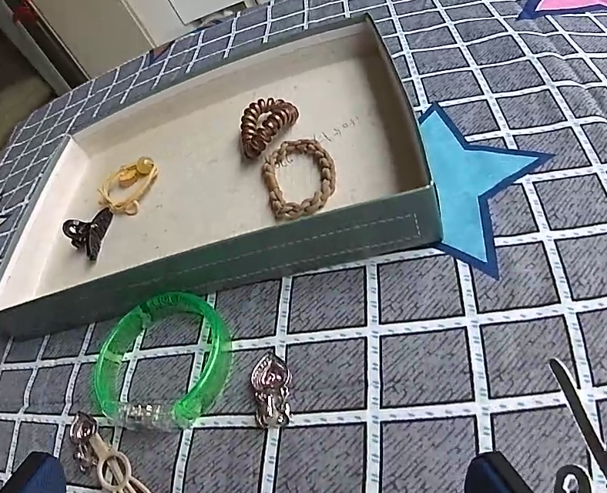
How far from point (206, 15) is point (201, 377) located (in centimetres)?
155.2

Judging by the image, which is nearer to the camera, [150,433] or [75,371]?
[150,433]

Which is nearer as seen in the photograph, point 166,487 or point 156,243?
point 166,487

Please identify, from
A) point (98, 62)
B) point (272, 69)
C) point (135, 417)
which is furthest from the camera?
point (98, 62)

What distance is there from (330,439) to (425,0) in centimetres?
39.9

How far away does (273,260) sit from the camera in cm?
22.7

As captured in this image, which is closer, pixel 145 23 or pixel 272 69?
pixel 272 69

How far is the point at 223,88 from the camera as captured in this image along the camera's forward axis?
376 millimetres

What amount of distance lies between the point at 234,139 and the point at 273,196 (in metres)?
0.088

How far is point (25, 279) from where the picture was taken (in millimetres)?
308

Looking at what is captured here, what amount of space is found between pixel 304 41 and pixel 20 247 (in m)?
0.269

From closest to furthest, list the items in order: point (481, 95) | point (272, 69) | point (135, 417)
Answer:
1. point (135, 417)
2. point (481, 95)
3. point (272, 69)

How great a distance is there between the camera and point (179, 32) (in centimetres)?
142.4

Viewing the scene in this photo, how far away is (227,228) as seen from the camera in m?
0.272

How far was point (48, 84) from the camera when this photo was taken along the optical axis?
130.5 centimetres

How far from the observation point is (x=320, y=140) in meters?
0.294

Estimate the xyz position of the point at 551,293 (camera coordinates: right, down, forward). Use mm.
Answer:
(106, 16, 182)

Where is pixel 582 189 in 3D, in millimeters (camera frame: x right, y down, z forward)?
(141, -34, 209)

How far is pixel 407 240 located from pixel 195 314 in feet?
0.376

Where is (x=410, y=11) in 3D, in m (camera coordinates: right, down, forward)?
(0.101, -0.218, 0.391)

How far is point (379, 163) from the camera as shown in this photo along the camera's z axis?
262mm

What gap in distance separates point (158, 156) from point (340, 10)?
0.241m

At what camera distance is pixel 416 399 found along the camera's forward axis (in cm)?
17.4
